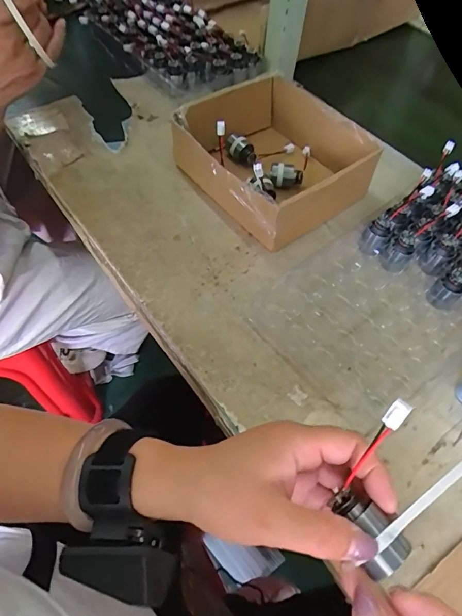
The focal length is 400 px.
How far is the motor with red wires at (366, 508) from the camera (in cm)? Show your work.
Endpoints: (392, 404), (389, 576)
Physical size ≈ 9.1 cm
Size in the image = sqrt((392 - 389)^2 + (576 - 404)^2) = 172 px
Distance = focal length * physical size / size in the image = 400 * 9.1 / 172 = 21.2 cm
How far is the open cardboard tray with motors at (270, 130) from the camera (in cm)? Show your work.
Endpoints: (204, 97), (338, 214)
Physical size ≈ 22.7 cm
Size in the image = sqrt((338 - 204)^2 + (214 - 97)^2) = 178 px
Distance = focal length * physical size / size in the image = 400 * 22.7 / 178 = 51.0 cm
